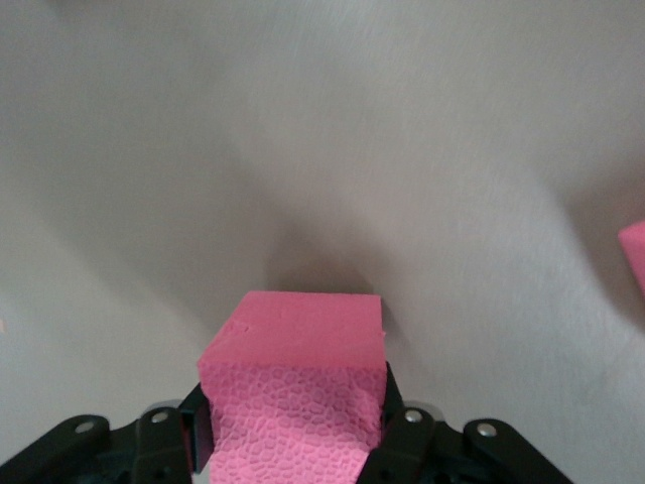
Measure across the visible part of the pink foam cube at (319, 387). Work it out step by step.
Actual size ≈ 5.6 cm
Edges: (203, 387), (384, 387)
Apparent size = 384 − 203 = 181 px
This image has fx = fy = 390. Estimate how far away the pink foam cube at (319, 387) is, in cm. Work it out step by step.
Depth = focal length × actual size / apparent size = 390 × 5.6 / 181 = 12.1 cm
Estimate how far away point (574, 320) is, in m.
0.163
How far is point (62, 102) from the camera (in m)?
0.177
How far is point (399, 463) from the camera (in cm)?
8.7
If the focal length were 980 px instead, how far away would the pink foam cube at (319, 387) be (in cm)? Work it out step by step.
Depth = focal length × actual size / apparent size = 980 × 5.6 / 181 = 30.3 cm
